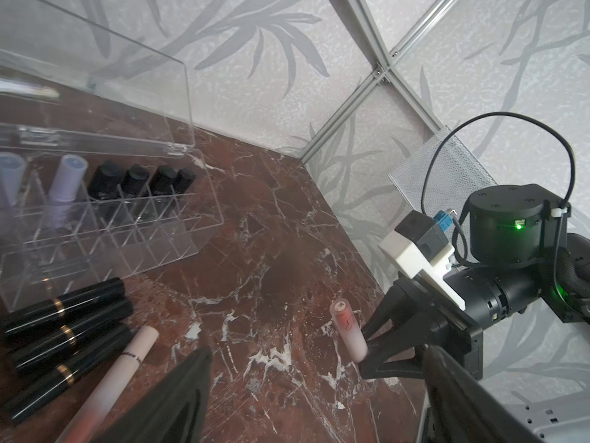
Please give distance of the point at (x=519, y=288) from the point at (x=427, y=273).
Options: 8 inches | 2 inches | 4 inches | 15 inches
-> 4 inches
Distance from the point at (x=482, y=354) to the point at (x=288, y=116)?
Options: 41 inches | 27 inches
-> 27 inches
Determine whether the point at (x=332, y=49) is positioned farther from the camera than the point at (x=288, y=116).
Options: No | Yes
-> No
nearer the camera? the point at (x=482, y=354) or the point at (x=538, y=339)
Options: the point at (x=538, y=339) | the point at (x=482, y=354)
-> the point at (x=482, y=354)
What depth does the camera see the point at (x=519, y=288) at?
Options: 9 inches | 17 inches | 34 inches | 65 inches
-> 9 inches
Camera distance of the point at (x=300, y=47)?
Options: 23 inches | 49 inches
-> 23 inches
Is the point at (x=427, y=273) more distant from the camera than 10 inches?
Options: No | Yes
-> No
